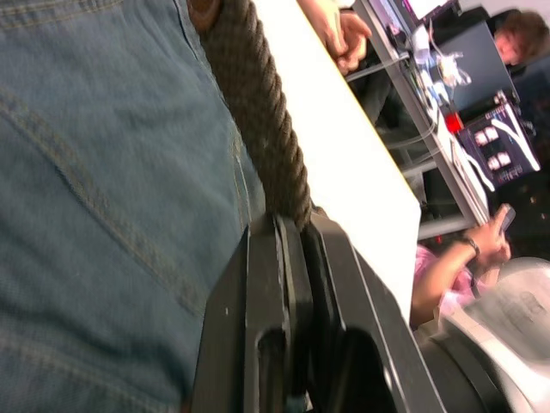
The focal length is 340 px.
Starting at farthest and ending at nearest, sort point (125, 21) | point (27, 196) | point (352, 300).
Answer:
point (125, 21), point (27, 196), point (352, 300)

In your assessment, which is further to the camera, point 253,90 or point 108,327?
point 108,327

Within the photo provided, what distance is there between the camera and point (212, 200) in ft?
0.77

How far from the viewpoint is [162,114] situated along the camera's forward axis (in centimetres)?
22.6

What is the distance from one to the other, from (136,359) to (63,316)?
0.135ft

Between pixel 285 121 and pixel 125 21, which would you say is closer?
pixel 285 121

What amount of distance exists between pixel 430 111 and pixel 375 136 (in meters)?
0.67

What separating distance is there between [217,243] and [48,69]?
139mm

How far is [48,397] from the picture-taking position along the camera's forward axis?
13.9 cm

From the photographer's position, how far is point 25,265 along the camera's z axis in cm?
14.8

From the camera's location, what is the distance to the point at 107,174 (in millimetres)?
188

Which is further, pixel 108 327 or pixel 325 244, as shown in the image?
pixel 108 327

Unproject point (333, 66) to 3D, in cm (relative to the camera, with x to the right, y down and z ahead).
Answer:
(8.7, -20.6, 50.0)

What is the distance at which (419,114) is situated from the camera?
3.413 ft

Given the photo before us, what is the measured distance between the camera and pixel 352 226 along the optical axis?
14.63 inches

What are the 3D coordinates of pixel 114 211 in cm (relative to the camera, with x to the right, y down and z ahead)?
(-8.8, 0.3, 18.5)

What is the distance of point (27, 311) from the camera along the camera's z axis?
143 millimetres

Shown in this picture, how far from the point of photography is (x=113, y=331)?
16.5 centimetres

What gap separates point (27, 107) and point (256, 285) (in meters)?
0.17

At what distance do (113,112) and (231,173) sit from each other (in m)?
0.09

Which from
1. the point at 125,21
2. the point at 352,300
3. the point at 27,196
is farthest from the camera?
the point at 125,21

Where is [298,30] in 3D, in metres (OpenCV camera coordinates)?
(0.033, -0.237, 0.454)
